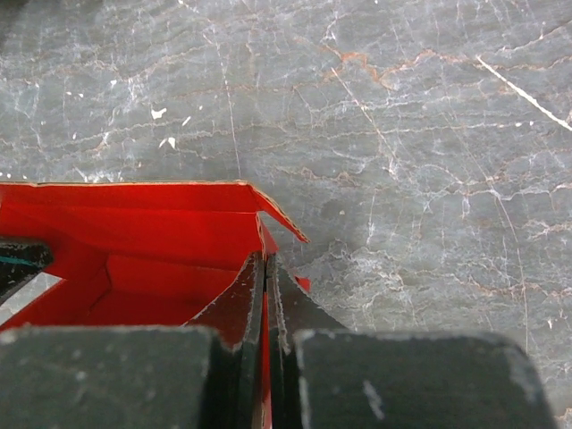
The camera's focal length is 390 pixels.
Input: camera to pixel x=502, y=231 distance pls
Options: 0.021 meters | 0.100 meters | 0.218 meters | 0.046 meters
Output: 0.218 meters
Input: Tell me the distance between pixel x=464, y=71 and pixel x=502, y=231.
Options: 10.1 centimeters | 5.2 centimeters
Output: 10.1 centimeters
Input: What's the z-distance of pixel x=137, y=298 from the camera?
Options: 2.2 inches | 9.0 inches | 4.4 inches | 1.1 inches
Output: 9.0 inches
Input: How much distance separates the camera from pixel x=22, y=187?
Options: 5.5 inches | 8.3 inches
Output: 5.5 inches
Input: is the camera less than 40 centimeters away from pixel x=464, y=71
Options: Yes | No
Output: Yes
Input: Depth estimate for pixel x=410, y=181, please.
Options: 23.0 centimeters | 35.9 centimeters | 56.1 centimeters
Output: 23.0 centimeters
